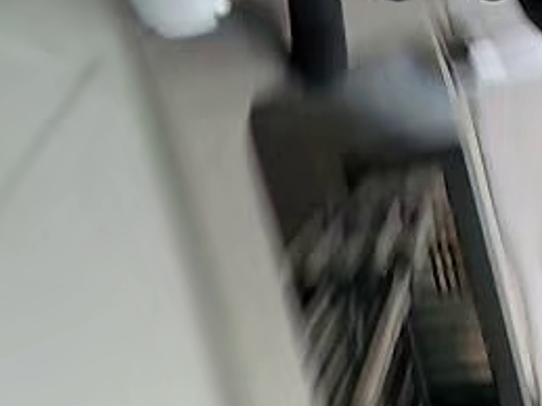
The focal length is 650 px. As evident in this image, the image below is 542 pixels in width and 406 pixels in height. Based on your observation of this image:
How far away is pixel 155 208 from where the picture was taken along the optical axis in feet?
0.370

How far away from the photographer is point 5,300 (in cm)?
8.9

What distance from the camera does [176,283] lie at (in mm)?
120

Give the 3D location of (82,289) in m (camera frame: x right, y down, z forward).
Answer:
(-0.025, 0.011, 0.098)

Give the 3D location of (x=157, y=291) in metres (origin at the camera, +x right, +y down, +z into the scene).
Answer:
(-0.018, 0.014, 0.115)

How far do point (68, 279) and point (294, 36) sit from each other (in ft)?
0.324

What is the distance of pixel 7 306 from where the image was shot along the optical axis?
0.293ft

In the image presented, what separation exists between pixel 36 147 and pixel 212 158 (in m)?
0.043

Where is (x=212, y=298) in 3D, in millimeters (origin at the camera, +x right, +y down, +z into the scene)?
(-11, 19, 138)

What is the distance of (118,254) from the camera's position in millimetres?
106

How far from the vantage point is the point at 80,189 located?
99 millimetres

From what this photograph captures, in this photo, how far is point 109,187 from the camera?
0.339 feet

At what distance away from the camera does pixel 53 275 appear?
0.310 feet

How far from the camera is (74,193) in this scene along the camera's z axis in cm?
9.8
